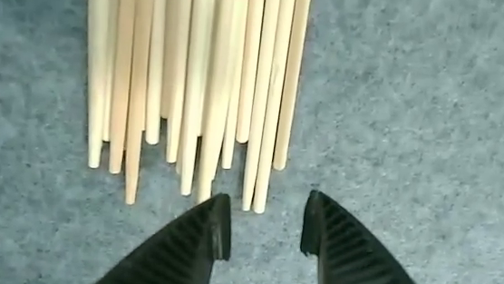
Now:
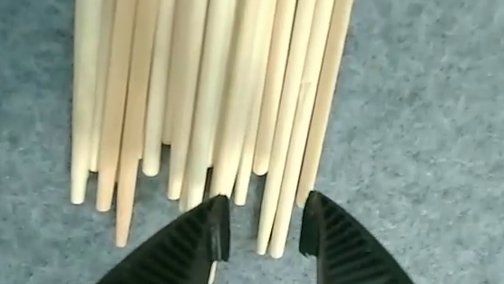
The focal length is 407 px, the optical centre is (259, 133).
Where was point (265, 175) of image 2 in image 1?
[246, 143]
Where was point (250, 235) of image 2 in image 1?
[236, 195]
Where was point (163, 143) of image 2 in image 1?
[161, 117]
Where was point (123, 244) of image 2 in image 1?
[132, 202]
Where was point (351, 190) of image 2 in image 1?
[319, 155]
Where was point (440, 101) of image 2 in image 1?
[390, 78]
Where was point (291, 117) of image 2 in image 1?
[265, 94]
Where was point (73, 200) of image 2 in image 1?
[90, 164]
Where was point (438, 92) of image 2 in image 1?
[387, 70]
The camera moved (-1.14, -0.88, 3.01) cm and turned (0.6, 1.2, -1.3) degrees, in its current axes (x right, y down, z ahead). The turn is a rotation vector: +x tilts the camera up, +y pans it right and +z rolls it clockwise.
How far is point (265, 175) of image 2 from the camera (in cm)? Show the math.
In image 1: (246, 143)
Lens distortion: small
Without the rotation = (246, 143) rotated by (-0.6, -1.2, 1.3) degrees = (237, 147)
Disparity in x = 237 - 265 = -28 px
Pixels from centre = 237 - 259 = -22 px
Depth = (focal length * move right - pixels from centre * move ahead) / disparity = (407 * (-1.14) - (-22) * 3.01) / (-28) = (-463.98 - (-66.22)) / (-28) = -397.76 / (-28) = 14.2 cm
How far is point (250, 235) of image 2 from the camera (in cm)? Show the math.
In image 1: (236, 195)
Lens distortion: small
Without the rotation = (236, 195) rotated by (-0.6, -1.2, 1.3) degrees = (226, 199)
Disparity in y = 199 - 235 = -36 px
Pixels from centre = 199 - 133 = 66 px
Depth = (focal length * move down - pixels from centre * move ahead) / disparity = (407 * (-0.88) - 66 * 3.01) / (-36) = (-358.16 - 198.66) / (-36) = -556.82 / (-36) = 15.5 cm
